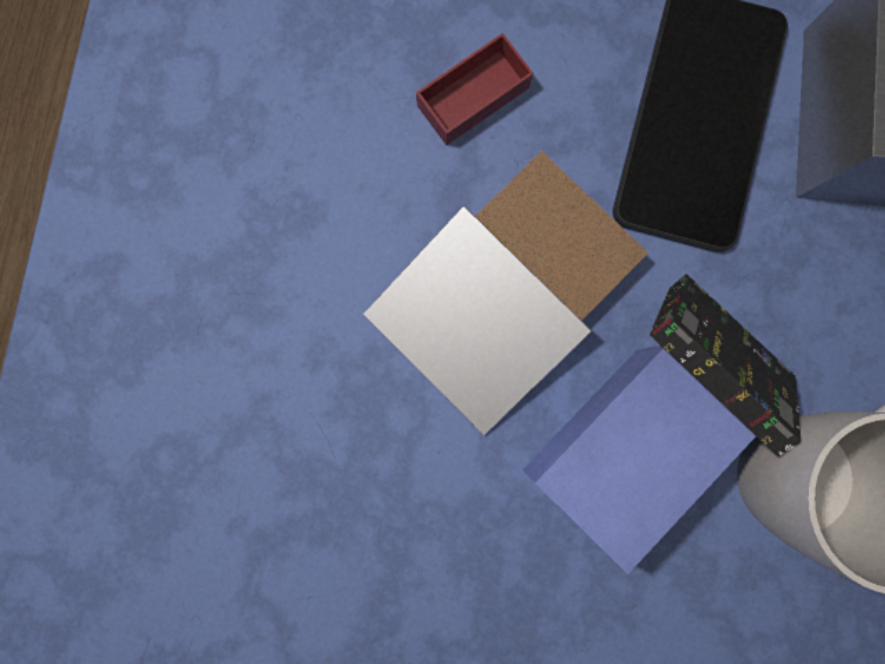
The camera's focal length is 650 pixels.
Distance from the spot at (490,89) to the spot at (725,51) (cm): 14.8 centimetres
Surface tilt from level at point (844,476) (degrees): 1 deg
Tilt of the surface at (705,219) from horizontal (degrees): 0 deg
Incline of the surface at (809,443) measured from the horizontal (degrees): 89 deg
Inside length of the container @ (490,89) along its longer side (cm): 6.1 centimetres
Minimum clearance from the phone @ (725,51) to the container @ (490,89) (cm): 6.9 centimetres
